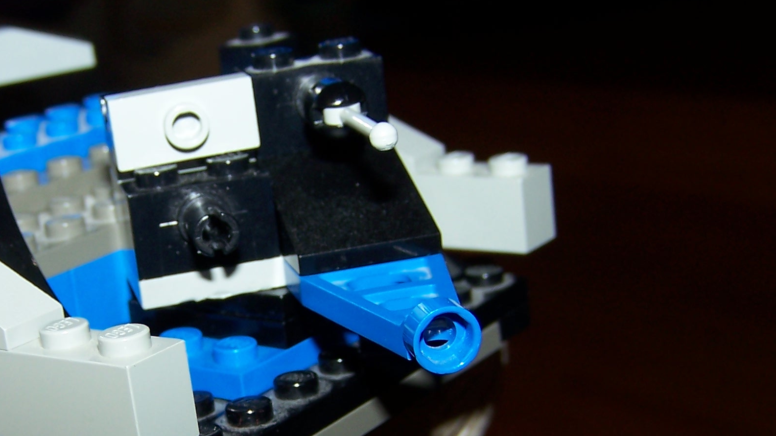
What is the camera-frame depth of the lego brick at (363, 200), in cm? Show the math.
Opposite edges: (281, 243), (430, 214)
Real size across the view ≈ 1.7 cm
Apparent size = √((430 - 281)² + (243 - 214)²) = 152 px
Focal length ≈ 1460 px
Depth = focal length · real size / apparent size = 1460 · 1.7 / 152 = 16.3 cm
